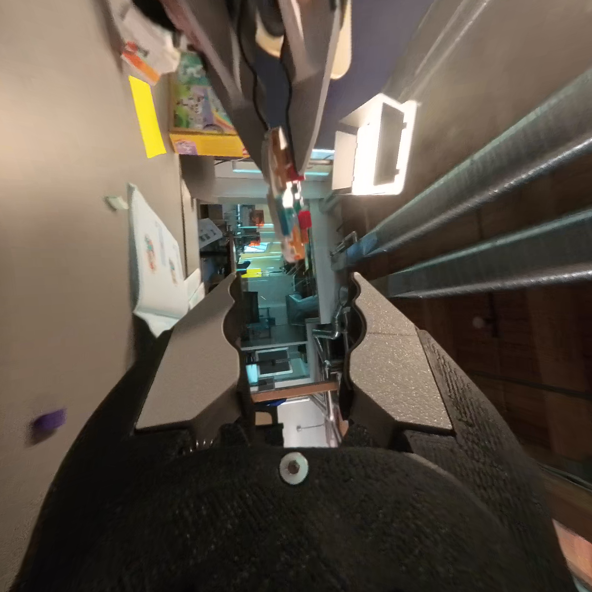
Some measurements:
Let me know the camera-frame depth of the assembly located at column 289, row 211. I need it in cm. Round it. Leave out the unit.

12

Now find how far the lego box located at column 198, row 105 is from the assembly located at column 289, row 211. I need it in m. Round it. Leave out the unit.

0.45

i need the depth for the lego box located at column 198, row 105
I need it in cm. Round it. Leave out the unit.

43

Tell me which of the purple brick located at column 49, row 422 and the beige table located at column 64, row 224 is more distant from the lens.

beige table

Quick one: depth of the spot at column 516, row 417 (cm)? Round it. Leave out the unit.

260

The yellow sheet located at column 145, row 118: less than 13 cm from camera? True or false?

false

